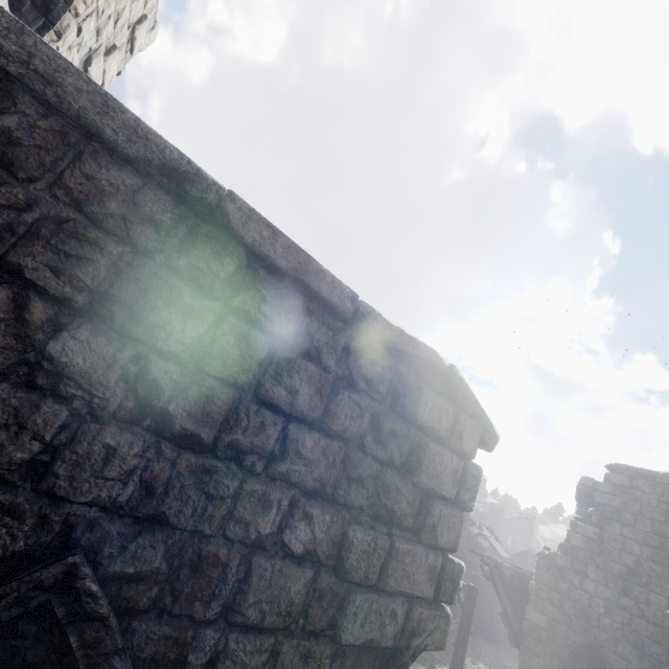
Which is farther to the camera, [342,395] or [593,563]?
[593,563]

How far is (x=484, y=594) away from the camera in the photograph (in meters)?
30.0

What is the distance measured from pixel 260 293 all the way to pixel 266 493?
132 cm

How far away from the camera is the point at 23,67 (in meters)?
1.60

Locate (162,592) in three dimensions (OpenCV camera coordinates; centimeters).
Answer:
(-93, 140, 181)

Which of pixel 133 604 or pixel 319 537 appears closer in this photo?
pixel 133 604

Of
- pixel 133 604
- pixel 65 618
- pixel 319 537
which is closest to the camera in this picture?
pixel 65 618

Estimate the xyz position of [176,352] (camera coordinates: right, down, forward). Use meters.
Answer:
(-0.91, 0.11, 1.93)

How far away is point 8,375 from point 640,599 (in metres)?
16.3

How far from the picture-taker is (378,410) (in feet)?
9.16

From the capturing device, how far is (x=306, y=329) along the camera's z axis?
8.01 ft

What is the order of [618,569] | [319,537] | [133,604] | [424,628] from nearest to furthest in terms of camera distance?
[133,604] < [319,537] < [424,628] < [618,569]

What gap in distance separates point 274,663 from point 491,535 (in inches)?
1629

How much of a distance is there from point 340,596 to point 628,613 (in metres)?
13.9

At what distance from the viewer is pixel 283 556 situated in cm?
222

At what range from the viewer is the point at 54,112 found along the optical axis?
5.52ft

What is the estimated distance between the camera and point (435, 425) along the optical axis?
3.14 m

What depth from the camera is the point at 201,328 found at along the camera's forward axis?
2018 millimetres

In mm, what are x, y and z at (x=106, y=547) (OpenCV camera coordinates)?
(-1150, 1071, 1684)

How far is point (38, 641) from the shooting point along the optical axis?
3.83 m

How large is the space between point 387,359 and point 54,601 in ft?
7.95

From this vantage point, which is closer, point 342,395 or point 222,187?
point 222,187

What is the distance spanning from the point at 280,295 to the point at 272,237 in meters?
0.39
